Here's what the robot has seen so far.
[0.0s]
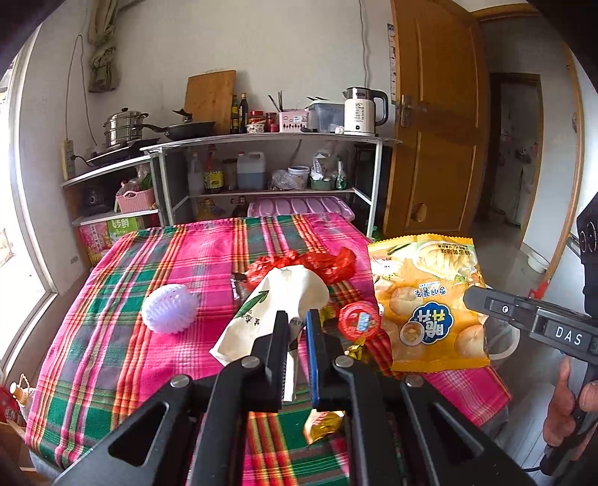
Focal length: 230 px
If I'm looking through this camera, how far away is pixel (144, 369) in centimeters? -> 19.1 centimeters
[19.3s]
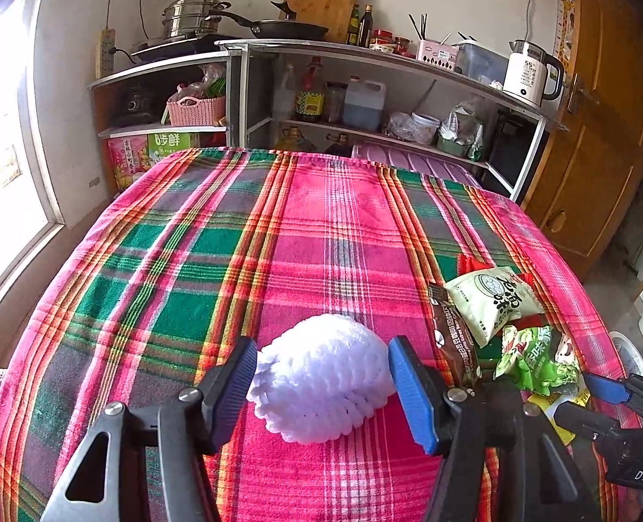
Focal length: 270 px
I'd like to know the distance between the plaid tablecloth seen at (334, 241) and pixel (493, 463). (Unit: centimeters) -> 20.4 centimeters
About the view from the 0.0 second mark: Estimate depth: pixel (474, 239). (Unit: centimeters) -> 167.7 centimeters
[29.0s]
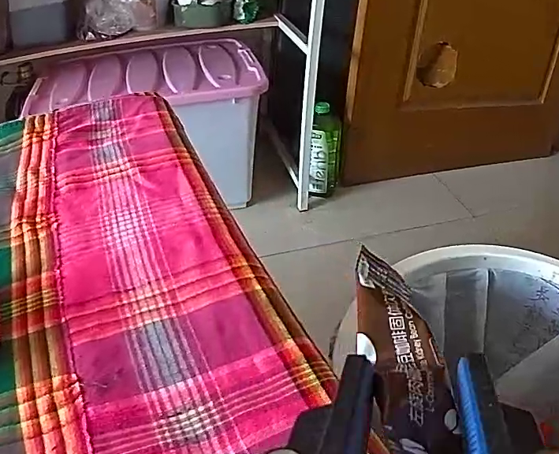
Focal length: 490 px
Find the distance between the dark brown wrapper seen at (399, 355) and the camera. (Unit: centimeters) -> 11.7 centimeters
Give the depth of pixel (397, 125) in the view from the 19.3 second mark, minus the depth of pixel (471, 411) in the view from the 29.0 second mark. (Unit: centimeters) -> 89.4 centimeters
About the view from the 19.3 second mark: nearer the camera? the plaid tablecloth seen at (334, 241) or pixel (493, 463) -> Pixel (493, 463)
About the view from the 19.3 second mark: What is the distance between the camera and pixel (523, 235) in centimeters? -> 29.7 centimeters
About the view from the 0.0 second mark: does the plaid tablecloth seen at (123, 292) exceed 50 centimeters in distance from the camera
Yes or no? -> No
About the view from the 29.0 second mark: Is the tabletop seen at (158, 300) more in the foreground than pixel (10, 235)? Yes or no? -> Yes
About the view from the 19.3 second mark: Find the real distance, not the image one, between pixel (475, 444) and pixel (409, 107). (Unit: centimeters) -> 129.3 centimeters
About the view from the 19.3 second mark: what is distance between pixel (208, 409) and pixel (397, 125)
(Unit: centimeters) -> 114.2 centimeters
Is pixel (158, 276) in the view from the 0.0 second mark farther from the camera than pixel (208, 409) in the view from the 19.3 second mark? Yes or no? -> Yes
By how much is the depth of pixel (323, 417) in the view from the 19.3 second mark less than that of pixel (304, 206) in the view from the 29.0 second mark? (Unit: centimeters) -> 105.7 centimeters
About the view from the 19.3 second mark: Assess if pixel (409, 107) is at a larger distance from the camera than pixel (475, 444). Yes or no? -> Yes
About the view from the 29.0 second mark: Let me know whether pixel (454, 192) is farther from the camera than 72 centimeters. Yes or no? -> Yes
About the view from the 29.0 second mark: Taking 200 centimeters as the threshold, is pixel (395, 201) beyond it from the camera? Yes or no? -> No
